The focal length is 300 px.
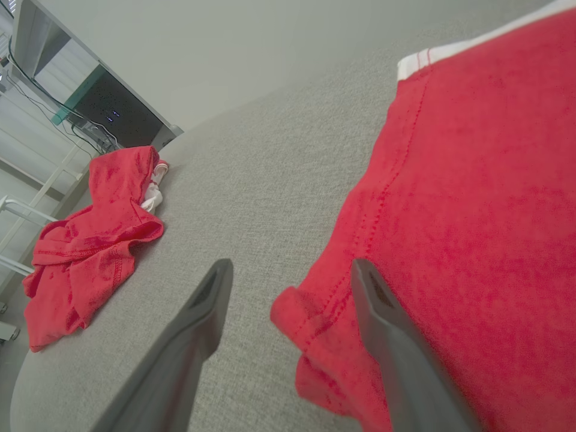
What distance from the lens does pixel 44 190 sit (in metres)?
2.141

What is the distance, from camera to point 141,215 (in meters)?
0.289

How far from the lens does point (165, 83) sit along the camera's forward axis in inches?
33.83

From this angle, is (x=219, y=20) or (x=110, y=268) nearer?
(x=110, y=268)

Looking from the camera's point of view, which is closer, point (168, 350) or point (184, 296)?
point (168, 350)

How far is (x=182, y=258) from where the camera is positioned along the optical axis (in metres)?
0.222

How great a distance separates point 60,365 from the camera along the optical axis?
26.2 cm

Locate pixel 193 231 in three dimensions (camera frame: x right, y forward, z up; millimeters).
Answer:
(-75, 235, -13)

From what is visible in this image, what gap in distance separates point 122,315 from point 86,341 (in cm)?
5.8

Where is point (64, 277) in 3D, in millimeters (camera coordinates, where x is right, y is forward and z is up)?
(-221, 284, -61)

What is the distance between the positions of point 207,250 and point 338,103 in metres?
0.145

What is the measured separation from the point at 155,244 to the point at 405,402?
253 mm

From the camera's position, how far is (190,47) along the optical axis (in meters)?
0.733

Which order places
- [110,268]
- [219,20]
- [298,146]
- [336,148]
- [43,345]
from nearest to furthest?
[336,148] < [298,146] < [110,268] < [43,345] < [219,20]

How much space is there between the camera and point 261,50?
0.671 metres

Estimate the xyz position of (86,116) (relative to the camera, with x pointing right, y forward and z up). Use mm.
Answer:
(-1064, 1576, 523)

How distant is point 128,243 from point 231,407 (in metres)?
0.180

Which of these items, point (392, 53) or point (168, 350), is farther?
point (392, 53)

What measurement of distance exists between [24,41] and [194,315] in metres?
1.507

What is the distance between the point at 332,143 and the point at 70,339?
0.996 ft

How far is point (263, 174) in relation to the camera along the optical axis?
225mm

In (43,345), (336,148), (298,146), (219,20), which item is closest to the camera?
(336,148)

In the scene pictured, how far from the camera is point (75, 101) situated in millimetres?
1573
